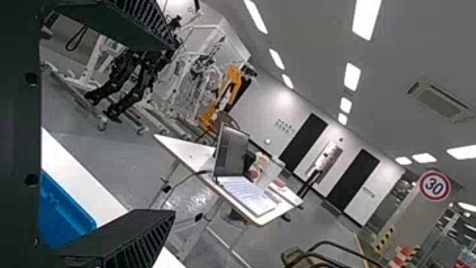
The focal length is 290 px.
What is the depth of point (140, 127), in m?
3.387
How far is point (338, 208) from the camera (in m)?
8.786
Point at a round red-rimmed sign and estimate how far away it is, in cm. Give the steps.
Location: (434, 184)
Endpoints: (420, 186), (450, 186)
Size in the image = 450 − 420 = 30 px
Real size ≈ 47.0 cm
Depth = focal length × real size ÷ size in the image = 290 × 47.0 ÷ 30 = 454.3 cm
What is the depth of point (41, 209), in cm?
27.6
